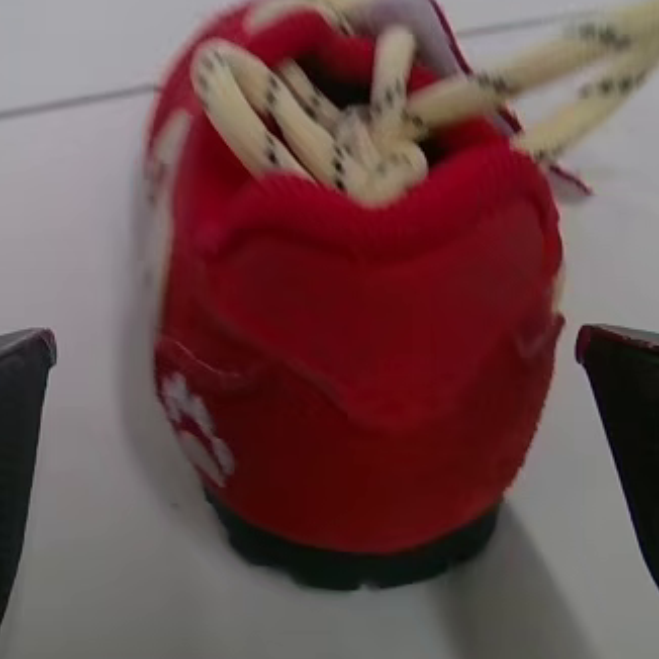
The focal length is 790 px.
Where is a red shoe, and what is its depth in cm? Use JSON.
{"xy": [354, 356], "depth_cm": 8.5}
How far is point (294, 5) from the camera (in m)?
0.123
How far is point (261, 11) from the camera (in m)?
0.125
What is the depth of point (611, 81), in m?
0.115
